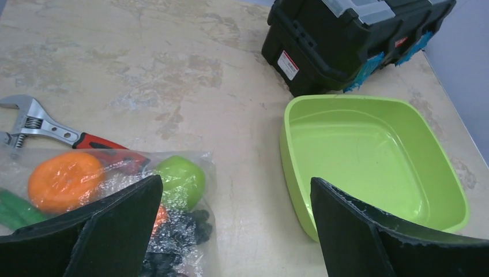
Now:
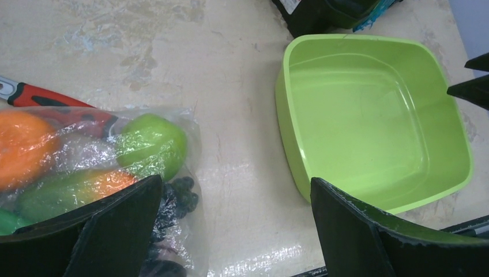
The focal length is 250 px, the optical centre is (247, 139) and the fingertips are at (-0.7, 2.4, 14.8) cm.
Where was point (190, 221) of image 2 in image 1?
[205, 249]
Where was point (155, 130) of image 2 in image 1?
[182, 167]
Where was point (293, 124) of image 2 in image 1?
[293, 167]
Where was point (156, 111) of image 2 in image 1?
[181, 154]
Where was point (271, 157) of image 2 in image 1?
[277, 198]
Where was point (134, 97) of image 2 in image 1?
[164, 145]
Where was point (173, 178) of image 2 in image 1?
[194, 208]
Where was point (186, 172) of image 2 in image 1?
[203, 206]
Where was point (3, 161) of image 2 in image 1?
[70, 188]
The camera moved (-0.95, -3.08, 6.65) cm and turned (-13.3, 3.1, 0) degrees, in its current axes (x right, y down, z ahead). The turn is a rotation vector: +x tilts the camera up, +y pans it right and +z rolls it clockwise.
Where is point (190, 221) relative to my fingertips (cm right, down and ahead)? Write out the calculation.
Same point in image 1: (205, 249)
Lens distortion: small
With the camera's turn undone = (205, 249) rotated by (13.3, -3.1, 0) degrees = (194, 186)
Parallax in y = 186 - 221 = -35 px
Pixels from centre = 186 - 139 = 47 px
Depth = (focal length * move down - pixels from centre * move ahead) / parallax = (250 * (-3.08) - 47 * 6.65) / (-35) = (-770 - 312.55) / (-35) = -1082.55 / (-35) = 30.9 cm
Right of the camera = (x - centre x) * depth / focal length = (190 - 247) * 30.9 / 250 = -7.0 cm
Down from the camera = (y - centre y) * depth / focal length = (221 - 139) * 30.9 / 250 = 10.1 cm
Offset = (right, down, depth) - fingertips = (-7.0, 10.1, 30.9) - (-0.7, 2.4, 14.8) = (-6.3, 7.7, 16.1) cm
Would closing now pinch that exact spot? no
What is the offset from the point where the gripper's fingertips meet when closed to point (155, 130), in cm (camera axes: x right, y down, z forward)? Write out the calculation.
Same point in image 1: (182, 167)
Lens distortion: small
With the camera's turn undone = (182, 167) rotated by (13.3, -3.1, 0) degrees = (167, 109)
Parallax in y = 109 - 130 = -21 px
Pixels from centre = 109 - 139 = -30 px
Depth = (focal length * move down - pixels from centre * move ahead) / parallax = (250 * (-3.08) - (-30) * 6.65) / (-21) = (-770 - (-199.5)) / (-21) = -570.5 / (-21) = 27.2 cm
Right of the camera = (x - centre x) * depth / focal length = (155 - 247) * 27.2 / 250 = -10.0 cm
Down from the camera = (y - centre y) * depth / focal length = (130 - 139) * 27.2 / 250 = -1.0 cm
Offset = (right, down, depth) - fingertips = (-10.0, -1.0, 27.2) - (-0.7, 2.4, 14.8) = (-9.3, -3.4, 12.4) cm
Would closing now pinch that exact spot? no
